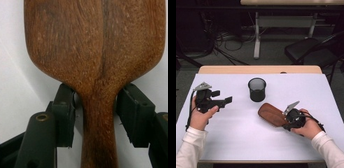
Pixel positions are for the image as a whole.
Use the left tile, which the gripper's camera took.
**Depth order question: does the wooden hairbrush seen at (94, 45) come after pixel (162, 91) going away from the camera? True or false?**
false

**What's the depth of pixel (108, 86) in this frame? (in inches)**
Estimated at 2.9 in.

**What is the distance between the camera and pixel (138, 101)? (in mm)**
About 70 mm.

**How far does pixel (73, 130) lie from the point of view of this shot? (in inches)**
Estimated at 3.1 in.

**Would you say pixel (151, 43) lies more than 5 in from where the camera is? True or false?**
false

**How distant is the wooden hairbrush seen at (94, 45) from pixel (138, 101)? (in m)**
Estimated: 0.033 m.

